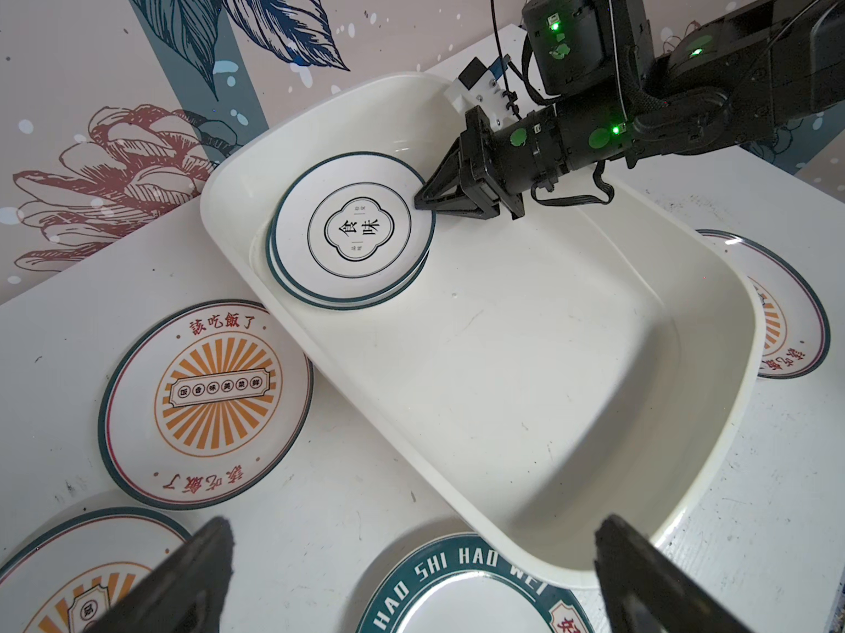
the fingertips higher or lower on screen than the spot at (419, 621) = Higher.
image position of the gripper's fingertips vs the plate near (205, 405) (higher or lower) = Lower.
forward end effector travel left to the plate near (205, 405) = 21 centimeters.
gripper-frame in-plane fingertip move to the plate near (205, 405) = Left: 19 centimeters and down: 13 centimeters.
